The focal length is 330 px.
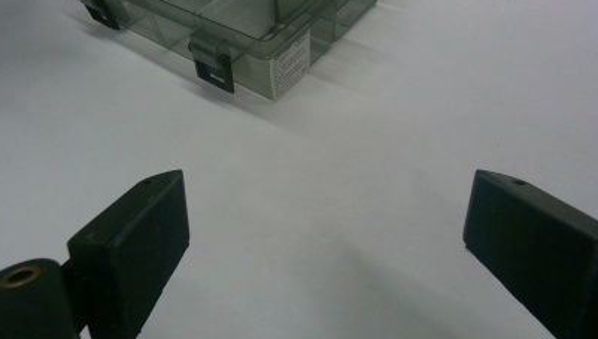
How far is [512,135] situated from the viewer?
0.175m

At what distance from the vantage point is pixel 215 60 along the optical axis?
0.580 feet

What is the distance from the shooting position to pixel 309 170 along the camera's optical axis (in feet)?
0.545

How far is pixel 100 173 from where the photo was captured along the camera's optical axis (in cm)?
16.9

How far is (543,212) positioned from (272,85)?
13.9 centimetres

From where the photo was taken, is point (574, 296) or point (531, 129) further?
point (531, 129)

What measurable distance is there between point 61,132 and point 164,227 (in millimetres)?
151

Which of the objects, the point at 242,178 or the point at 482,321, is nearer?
the point at 482,321

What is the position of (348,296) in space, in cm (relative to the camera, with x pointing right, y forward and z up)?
(2.0, 13.2, -5.2)

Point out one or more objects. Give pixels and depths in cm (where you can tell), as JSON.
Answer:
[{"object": "dark latch", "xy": [211, 66], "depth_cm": 18.3}, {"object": "small white label", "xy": [293, 63], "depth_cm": 18.1}, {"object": "clear organizer box", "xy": [225, 30]}]

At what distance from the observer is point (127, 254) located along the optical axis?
65 millimetres

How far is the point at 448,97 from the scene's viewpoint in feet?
0.627

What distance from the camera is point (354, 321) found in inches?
4.99

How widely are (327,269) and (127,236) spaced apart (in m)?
0.092

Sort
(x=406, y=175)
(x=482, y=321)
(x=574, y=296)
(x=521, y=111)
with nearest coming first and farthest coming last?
1. (x=574, y=296)
2. (x=482, y=321)
3. (x=406, y=175)
4. (x=521, y=111)

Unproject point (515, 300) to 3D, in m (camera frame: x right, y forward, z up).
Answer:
(0.086, 0.129, -0.052)

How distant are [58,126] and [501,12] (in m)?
0.305

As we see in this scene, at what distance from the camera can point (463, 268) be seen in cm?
13.7
